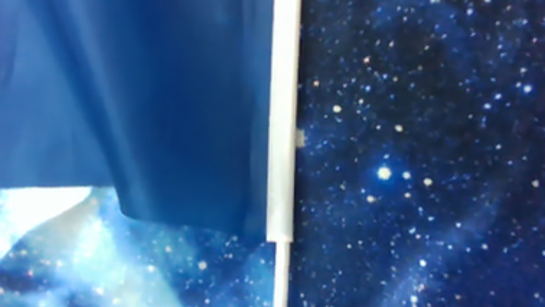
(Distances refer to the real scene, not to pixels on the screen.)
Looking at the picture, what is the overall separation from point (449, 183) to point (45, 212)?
161 millimetres

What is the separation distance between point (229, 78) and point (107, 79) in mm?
49

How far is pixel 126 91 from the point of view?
25.9cm

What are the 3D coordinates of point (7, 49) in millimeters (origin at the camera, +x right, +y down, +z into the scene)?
(-106, -42, 263)

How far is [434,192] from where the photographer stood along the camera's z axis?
25.5cm

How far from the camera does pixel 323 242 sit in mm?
257

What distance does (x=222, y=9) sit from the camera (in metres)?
0.259

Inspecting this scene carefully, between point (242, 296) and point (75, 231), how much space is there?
0.236ft

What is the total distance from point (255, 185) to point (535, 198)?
10.9 cm

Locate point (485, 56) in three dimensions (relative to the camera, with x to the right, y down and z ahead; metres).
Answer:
(0.083, -0.038, 0.255)

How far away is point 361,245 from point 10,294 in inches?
5.58

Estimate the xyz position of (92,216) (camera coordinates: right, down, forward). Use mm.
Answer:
(-72, 25, 261)

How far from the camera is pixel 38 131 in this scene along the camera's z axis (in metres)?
0.262

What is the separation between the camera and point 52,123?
0.262 m

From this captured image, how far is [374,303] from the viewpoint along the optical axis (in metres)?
0.255

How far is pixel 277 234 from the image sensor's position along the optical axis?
0.834ft

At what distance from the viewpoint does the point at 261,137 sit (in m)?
0.257

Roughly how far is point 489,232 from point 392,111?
60 mm
